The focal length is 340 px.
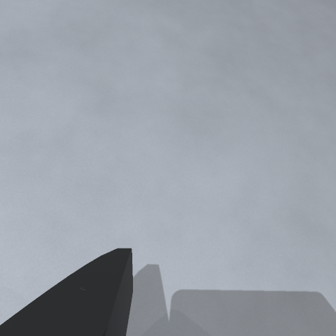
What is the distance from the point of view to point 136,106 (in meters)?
0.217

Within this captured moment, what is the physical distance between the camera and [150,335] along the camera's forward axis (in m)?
0.150

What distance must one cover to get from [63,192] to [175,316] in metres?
0.081

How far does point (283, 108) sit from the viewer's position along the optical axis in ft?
0.826

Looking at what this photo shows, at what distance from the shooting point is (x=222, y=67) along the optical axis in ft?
0.849

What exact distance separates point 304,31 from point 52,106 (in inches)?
9.48

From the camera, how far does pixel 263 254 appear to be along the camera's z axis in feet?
0.607

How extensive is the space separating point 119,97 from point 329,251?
0.510 feet

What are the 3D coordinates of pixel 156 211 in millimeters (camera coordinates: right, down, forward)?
(-6, 23, 182)

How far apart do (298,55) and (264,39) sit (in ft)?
0.106

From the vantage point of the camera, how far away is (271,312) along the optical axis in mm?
169

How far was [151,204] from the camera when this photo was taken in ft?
0.602

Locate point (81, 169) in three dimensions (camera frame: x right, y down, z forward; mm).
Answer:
(-46, 1, 184)

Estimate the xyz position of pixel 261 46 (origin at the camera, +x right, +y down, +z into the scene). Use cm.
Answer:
(7.8, -10.1, 28.6)

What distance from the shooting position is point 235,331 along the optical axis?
16.0 cm

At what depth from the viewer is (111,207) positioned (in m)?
0.177
